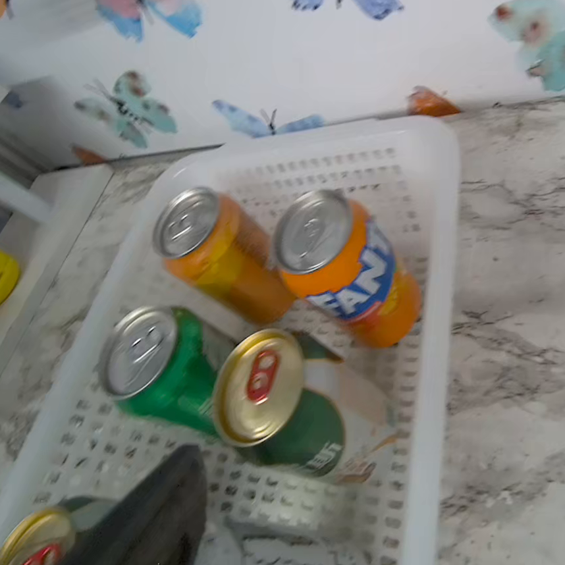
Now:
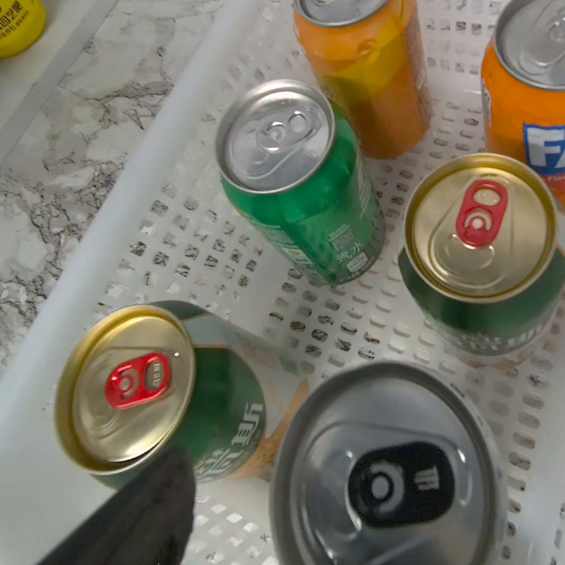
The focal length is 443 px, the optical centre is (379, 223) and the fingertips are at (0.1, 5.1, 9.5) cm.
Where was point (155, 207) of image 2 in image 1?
[74, 420]
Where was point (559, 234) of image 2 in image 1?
[308, 376]
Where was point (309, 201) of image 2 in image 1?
[173, 387]
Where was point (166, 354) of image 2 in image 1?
[58, 542]
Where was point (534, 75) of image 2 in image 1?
[297, 264]
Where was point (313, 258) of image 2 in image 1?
[197, 428]
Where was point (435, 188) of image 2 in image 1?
[239, 362]
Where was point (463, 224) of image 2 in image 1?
[250, 387]
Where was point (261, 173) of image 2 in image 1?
[130, 380]
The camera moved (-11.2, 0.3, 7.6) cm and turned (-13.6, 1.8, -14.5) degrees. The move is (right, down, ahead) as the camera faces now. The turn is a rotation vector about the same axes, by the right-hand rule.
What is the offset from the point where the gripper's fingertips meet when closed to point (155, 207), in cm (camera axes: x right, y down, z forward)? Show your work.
In image 1: (74, 420)
Lens distortion: small
Corrected for the turn = (74, 420) rotated by (13.6, -1.8, 14.5) degrees = (44, 229)
Parallax in x = 44 − 155 = -111 px
Pixels from centre = 44 − 379 = -335 px
Depth = (focal length × move right − pixels from centre × move ahead) / parallax = (443 × (-11.2) − (-335) × 7.6) / (-111) = (-4961.6 − (-2546)) / (-111) = -2415.6 / (-111) = 21.8 cm
Right of the camera = (x − centre x) × depth / focal length = (155 − 379) × 21.8 / 443 = -11.0 cm
Down from the camera = (y − centre y) × depth / focal length = (207 − 223) × 21.8 / 443 = -0.8 cm
Offset = (right, down, depth) − fingertips = (-11.0, -0.8, 21.8) − (0.1, 5.1, 9.5) = (-11.1, -5.9, 12.3) cm
Between the fingers? no
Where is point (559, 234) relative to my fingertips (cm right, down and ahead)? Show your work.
In image 1: (308, 376)
Lens distortion: small
Corrected for the turn = (308, 376) rotated by (13.6, -1.8, 14.5) degrees = (276, 244)
Parallax in x = 276 − 559 = -283 px
Pixels from centre = 276 − 379 = -103 px
Depth = (focal length × move right − pixels from centre × move ahead) / parallax = (443 × (-11.2) − (-103) × 7.6) / (-283) = (-4961.6 − (-782.8)) / (-283) = -4178.8 / (-283) = 14.8 cm
Right of the camera = (x − centre x) × depth / focal length = (559 − 379) × 14.8 / 443 = 6.0 cm
Down from the camera = (y − centre y) × depth / focal length = (234 − 223) × 14.8 / 443 = 0.4 cm
Offset = (right, down, depth) − fingertips = (6.0, 0.4, 14.8) − (0.1, 5.1, 9.5) = (5.9, -4.7, 5.3) cm
Between the fingers? no
